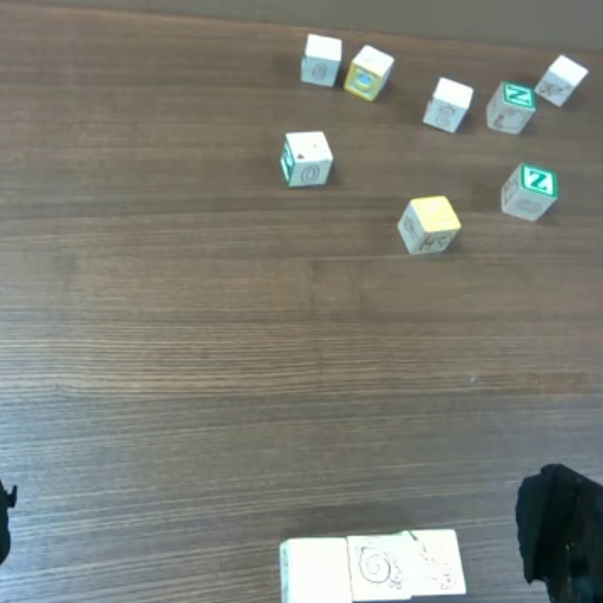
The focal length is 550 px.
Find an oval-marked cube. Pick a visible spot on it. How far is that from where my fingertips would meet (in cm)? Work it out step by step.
Where the fingertips would meet: at (266, 495), depth ~ 9.5 cm
Oval-marked cube: at (528, 191), depth ~ 42.4 cm
Forward = object depth - fingertip depth = 42.4 - 9.5 = 32.9 cm
Right of the fingertips ~ 20.2 cm
Down from the fingertips ~ -12.1 cm
Total distance = sqrt(forward**2 + right**2 + down**2) = sqrt(32.9**2 + 20.2**2 + (-12.1)**2) = 40.5 cm
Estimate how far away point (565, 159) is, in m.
0.492
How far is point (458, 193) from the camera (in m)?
0.450
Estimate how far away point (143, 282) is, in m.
0.366
